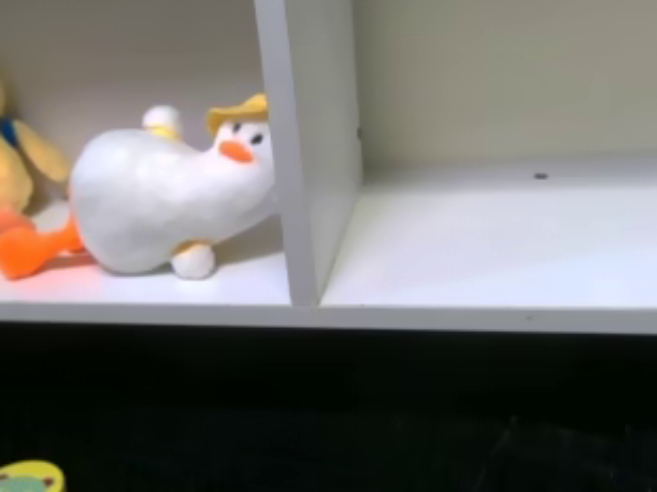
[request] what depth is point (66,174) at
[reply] 48.5 cm.
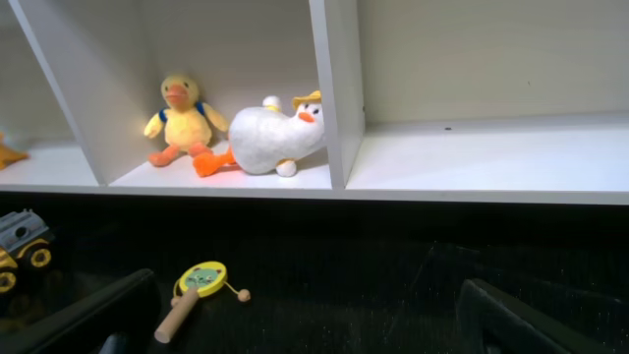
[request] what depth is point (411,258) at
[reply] 35.2 cm.
